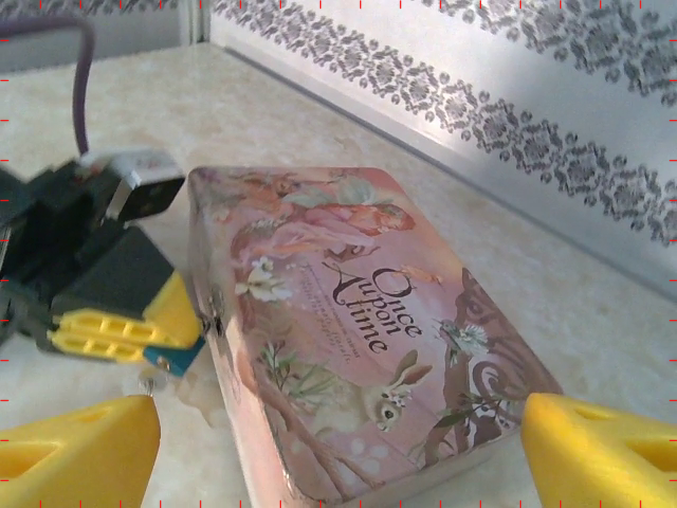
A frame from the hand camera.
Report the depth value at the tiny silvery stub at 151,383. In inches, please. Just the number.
11.3

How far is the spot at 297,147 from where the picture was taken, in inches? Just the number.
21.4

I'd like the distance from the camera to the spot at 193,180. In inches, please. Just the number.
12.1

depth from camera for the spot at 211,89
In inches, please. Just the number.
24.1

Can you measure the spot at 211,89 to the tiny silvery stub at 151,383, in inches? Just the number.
18.6

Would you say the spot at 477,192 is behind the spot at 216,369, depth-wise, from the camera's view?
yes

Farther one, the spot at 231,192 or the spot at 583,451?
spot at 231,192

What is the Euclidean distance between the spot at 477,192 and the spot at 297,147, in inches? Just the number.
10.3

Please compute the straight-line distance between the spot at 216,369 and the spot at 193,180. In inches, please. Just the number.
5.5

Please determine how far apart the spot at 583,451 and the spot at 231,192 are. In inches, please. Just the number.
11.0

